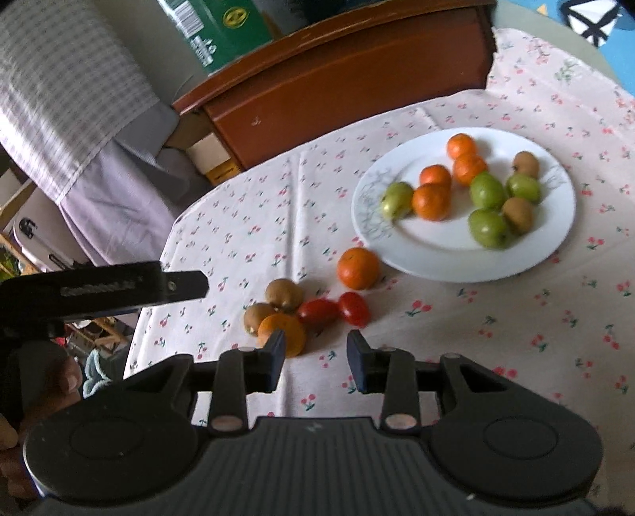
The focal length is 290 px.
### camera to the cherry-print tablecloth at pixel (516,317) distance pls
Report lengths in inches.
I'd estimate 5.9 inches.

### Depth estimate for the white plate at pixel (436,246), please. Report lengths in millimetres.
I'd estimate 209 millimetres.

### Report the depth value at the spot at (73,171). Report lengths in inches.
The spot at (73,171) sits about 17.6 inches away.

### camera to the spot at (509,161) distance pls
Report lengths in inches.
Its depth is about 8.9 inches.

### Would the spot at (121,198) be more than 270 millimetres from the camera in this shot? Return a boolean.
true

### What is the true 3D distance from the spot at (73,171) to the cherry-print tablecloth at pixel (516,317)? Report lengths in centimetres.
Close to 73.7 centimetres.

